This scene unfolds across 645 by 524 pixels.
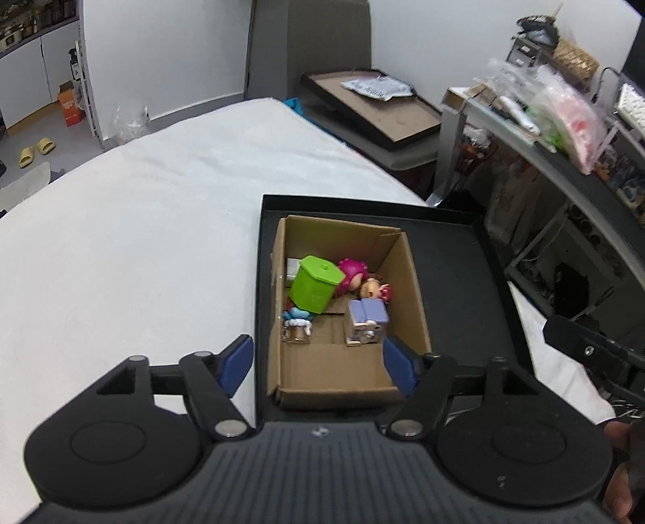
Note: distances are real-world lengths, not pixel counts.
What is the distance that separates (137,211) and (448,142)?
634 mm

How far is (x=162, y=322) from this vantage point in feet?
1.140

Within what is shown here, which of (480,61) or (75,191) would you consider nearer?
(75,191)

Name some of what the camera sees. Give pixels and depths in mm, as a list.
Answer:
- open brown cardboard box (417,306): 316 mm
- green hexagonal lidded container (317,284): 336 mm
- magenta spiky figurine (355,272): 390 mm
- lilac block-shaped toy (367,317): 342 mm

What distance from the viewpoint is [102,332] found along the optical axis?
319mm

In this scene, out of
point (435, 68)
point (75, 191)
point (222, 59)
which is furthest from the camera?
point (222, 59)

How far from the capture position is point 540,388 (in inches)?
2.65

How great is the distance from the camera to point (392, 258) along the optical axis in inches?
15.23

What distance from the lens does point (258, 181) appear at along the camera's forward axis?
20.85 inches

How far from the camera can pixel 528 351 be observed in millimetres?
379

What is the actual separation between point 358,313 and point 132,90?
1.545m

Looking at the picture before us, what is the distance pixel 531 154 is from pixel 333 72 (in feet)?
2.214

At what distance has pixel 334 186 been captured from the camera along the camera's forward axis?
55.4cm

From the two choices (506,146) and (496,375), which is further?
(506,146)

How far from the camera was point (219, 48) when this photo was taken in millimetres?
1256

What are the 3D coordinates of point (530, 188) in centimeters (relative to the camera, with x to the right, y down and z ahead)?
(56.9, -21.5, 64.1)

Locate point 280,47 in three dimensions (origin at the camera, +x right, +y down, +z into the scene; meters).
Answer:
(-0.195, -1.109, 1.201)

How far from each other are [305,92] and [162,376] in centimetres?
93.1
